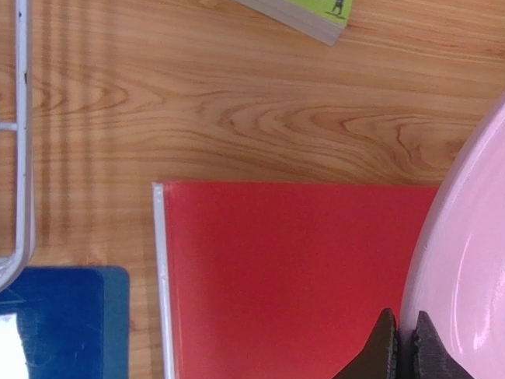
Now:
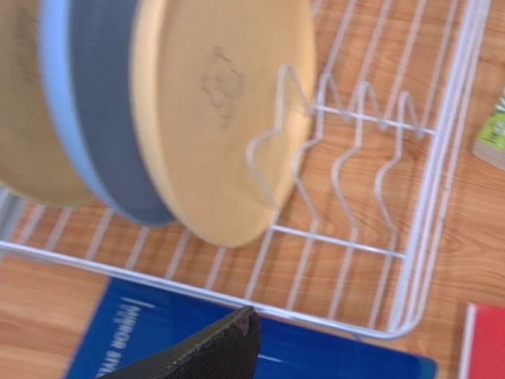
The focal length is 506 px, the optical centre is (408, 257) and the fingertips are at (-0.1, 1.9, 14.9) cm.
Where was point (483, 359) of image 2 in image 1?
[188, 255]
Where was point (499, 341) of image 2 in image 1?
[203, 227]
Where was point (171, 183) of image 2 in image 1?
out of view
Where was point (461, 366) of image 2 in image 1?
[159, 270]
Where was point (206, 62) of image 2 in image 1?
out of view
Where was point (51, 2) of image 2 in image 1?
out of view
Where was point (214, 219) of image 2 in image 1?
out of view
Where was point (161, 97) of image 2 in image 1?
out of view
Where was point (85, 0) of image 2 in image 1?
out of view
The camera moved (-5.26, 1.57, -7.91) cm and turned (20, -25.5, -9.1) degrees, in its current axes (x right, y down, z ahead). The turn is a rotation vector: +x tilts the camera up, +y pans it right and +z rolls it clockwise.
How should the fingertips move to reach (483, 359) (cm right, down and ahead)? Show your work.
Match in image 1: (188, 255)
Lens distortion: small
Without the rotation = (188, 255) rotated by (-20, 25.5, 9.1) degrees = (411, 416)
Shift in x = 411 − 483 = -72 px
Pixels from centre = 411 − 408 = 3 px
Depth = (focal length × move right − pixels from centre × move ahead) / shift = (506 × (-5.26) − 3 × (-7.91)) / (-72) = (-2661.56 − (-23.73)) / (-72) = -2637.83 / (-72) = 36.6 cm
Right of the camera = (x − centre x) × depth / focal length = (483 − 408) × 36.6 / 506 = 5.4 cm
Down from the camera = (y − centre y) × depth / focal length = (359 − 257) × 36.6 / 506 = 7.4 cm
From the fingertips = (right, down, depth) − fingertips = (5.4, 7.4, 36.6) − (-0.1, 1.9, 14.9) = (5.5, 5.5, 21.7) cm
Between the fingers? no
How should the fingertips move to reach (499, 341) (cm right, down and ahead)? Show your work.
Match in image 1: (203, 227)
Lens distortion: small
Without the rotation = (203, 227) rotated by (-20, 25.5, 9.1) degrees = (430, 392)
Shift in x = 430 − 499 = -69 px
Pixels from centre = 430 − 408 = 22 px
Depth = (focal length × move right − pixels from centre × move ahead) / shift = (506 × (-5.26) − 22 × (-7.91)) / (-69) = (-2661.56 − (-174.02)) / (-69) = -2487.54 / (-69) = 36.1 cm
Right of the camera = (x − centre x) × depth / focal length = (499 − 408) × 36.1 / 506 = 6.5 cm
Down from the camera = (y − centre y) × depth / focal length = (341 − 257) × 36.1 / 506 = 6.0 cm
From the fingertips = (right, down, depth) − fingertips = (6.5, 6.0, 36.1) − (-0.1, 1.9, 14.9) = (6.6, 4.1, 21.2) cm
Between the fingers? no
